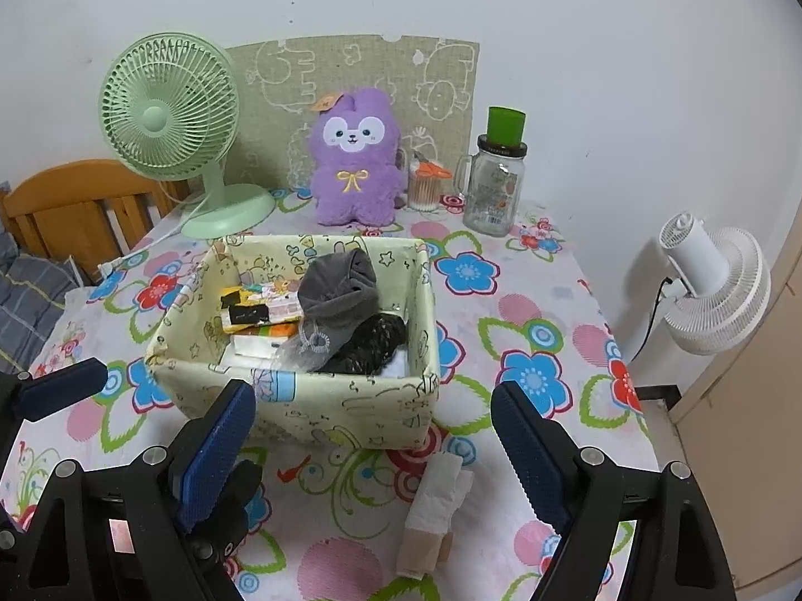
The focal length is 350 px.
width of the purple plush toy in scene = 5.0 inches
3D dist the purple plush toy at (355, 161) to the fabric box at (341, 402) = 14.6 inches
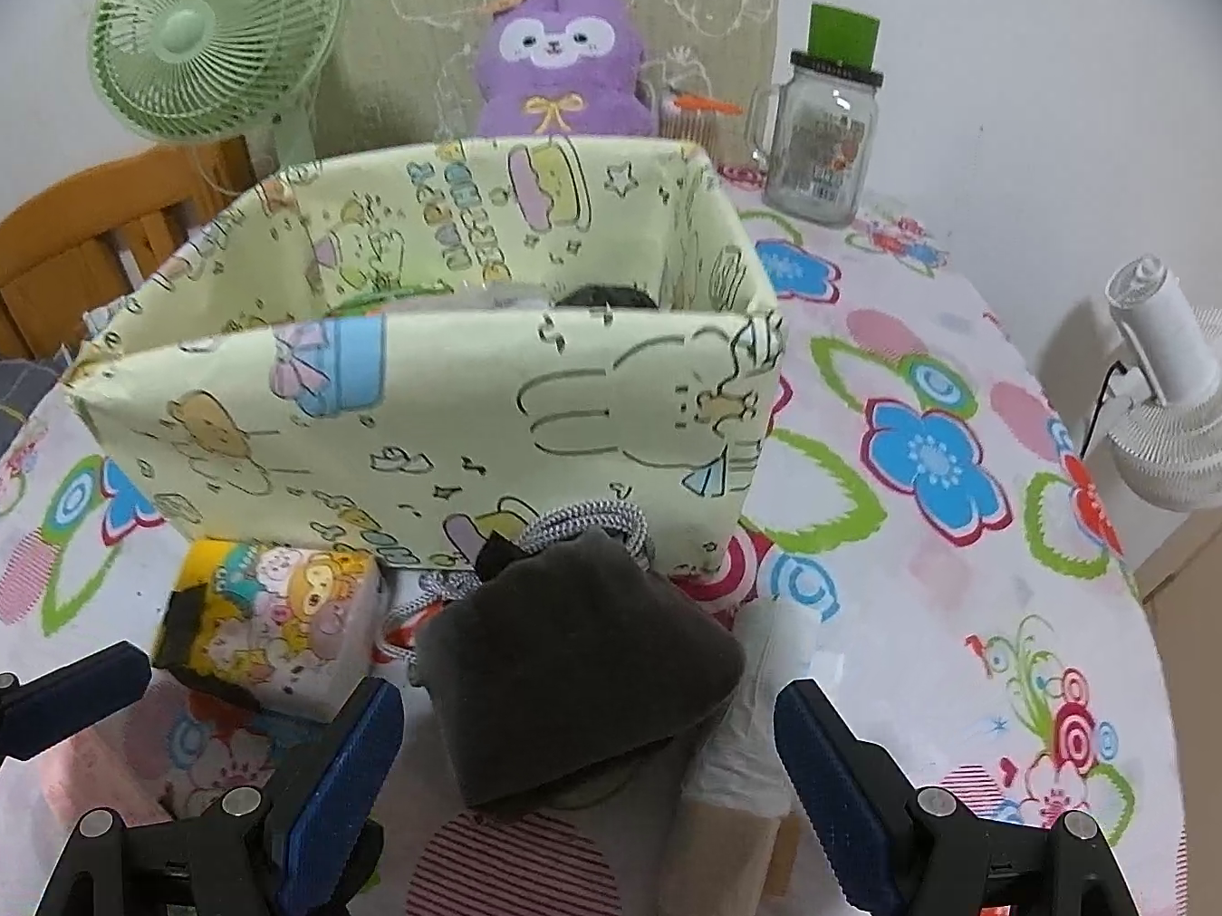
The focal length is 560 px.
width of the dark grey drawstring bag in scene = 2.6 inches
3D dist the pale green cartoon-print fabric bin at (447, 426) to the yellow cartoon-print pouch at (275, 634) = 3.3 inches
